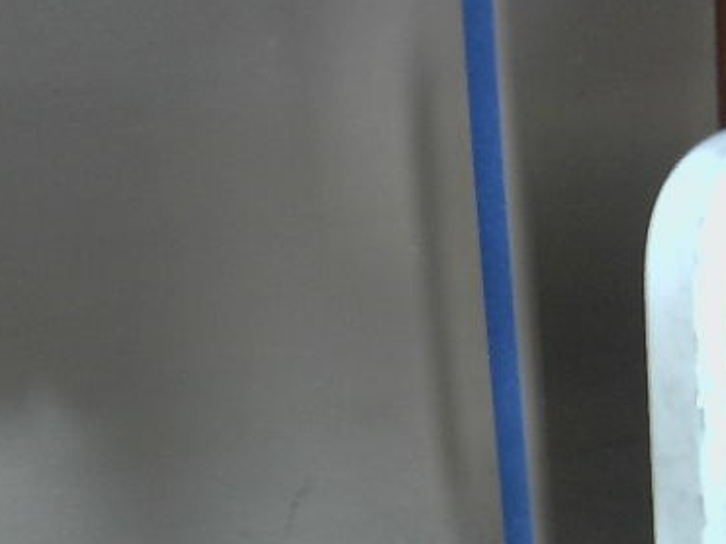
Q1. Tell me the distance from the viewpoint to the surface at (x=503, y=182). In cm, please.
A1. About 28.0 centimetres from the camera.

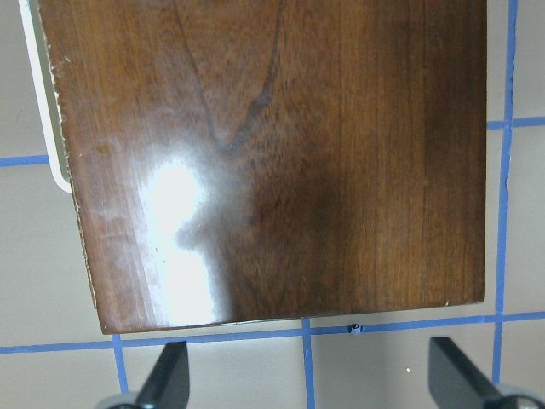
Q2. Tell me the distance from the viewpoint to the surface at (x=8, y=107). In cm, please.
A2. About 44.6 centimetres from the camera.

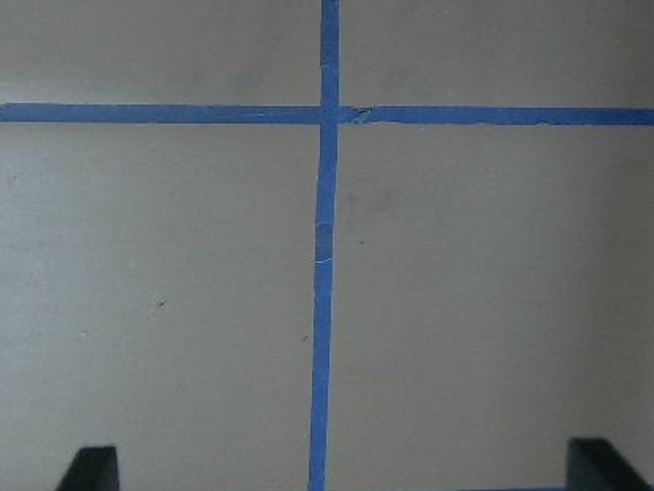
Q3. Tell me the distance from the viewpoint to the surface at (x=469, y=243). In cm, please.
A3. About 43.7 centimetres from the camera.

